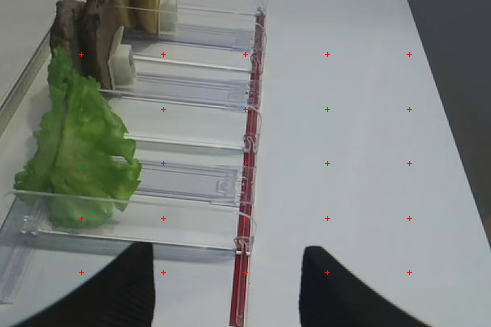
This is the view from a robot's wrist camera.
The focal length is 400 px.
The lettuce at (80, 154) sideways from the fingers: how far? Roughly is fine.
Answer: Left 11 cm.
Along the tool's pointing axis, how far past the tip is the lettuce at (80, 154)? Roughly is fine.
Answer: 18 cm.
